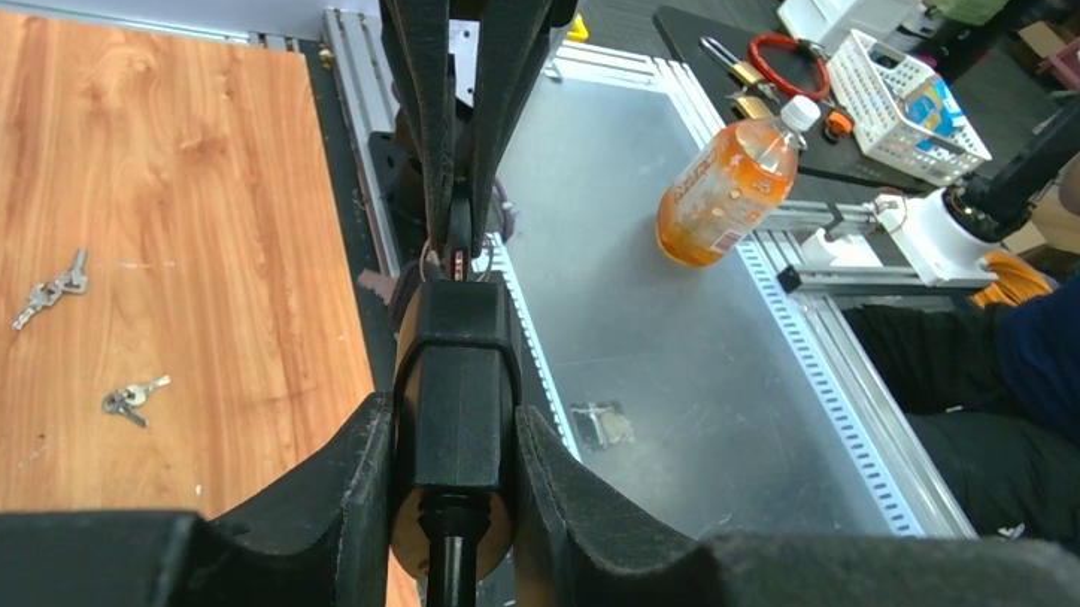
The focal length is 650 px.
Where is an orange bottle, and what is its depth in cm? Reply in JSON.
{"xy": [730, 188], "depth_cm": 64.7}
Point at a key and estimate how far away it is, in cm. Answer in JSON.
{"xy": [115, 404], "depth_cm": 44.1}
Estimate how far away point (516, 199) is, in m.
0.705
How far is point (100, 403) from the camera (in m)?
0.439
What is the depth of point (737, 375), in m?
0.684
